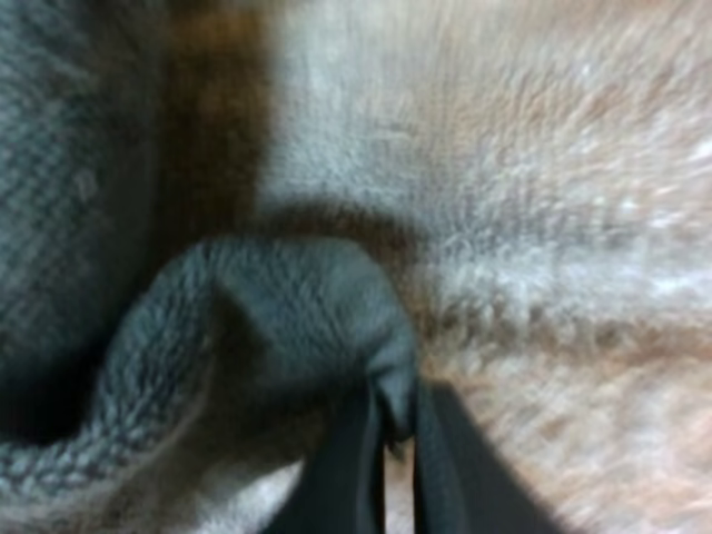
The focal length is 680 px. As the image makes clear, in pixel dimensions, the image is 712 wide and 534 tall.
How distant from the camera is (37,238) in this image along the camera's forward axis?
117mm

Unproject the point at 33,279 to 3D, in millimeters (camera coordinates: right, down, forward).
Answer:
(-57, 0, 118)

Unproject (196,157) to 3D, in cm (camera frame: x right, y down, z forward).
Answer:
(-3.6, -2.6, 14.7)

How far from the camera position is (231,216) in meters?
0.15

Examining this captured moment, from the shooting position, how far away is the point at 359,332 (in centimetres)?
12.9

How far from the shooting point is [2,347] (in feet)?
0.38

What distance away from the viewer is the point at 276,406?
0.14 metres

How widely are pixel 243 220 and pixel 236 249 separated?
16 millimetres

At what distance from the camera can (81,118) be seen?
0.12 meters

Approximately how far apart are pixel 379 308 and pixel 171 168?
0.06 metres

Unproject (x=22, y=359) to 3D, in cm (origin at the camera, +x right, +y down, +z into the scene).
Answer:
(-5.9, 1.4, 11.8)

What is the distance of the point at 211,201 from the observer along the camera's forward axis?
147 millimetres

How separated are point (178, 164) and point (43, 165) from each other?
3.5cm

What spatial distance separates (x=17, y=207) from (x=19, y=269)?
0.034 ft

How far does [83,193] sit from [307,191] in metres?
0.04

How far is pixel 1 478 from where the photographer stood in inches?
4.13

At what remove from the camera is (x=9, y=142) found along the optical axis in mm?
113
